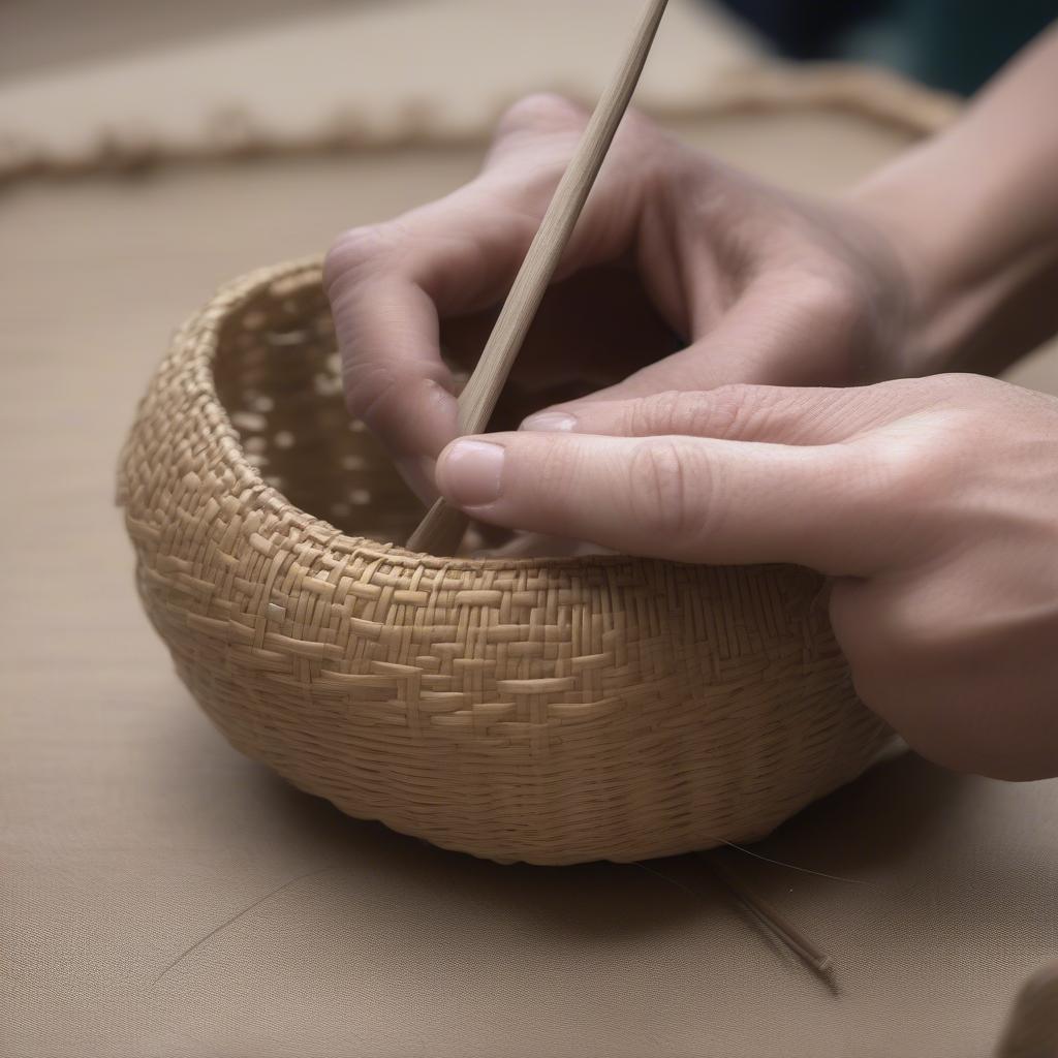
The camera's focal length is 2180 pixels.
- the woven basket depth estimate: 34.7 centimetres.
